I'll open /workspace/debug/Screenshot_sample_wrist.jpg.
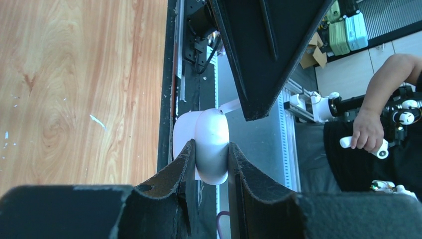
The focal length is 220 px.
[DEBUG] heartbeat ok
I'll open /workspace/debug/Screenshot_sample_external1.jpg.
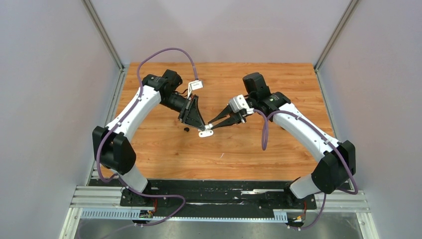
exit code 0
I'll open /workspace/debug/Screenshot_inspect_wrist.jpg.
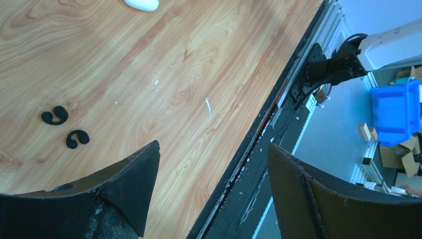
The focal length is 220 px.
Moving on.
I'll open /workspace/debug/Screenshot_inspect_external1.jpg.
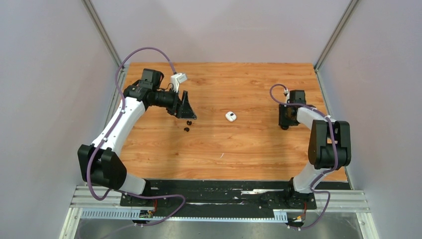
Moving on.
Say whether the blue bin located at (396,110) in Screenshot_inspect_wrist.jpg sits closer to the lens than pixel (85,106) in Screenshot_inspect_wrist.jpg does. no
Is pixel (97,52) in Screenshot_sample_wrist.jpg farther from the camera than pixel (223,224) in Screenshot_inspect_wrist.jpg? no
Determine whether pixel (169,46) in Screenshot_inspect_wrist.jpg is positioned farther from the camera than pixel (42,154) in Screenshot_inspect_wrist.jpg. yes
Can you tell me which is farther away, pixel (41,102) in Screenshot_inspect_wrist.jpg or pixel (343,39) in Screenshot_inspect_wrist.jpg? pixel (343,39) in Screenshot_inspect_wrist.jpg
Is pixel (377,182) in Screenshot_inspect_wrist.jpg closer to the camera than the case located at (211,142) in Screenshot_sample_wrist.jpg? no
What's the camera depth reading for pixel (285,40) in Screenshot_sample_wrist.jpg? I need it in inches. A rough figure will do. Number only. 4
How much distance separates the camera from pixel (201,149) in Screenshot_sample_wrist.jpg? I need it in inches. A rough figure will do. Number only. 5
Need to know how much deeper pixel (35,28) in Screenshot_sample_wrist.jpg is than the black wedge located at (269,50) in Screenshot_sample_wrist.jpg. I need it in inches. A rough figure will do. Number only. 8
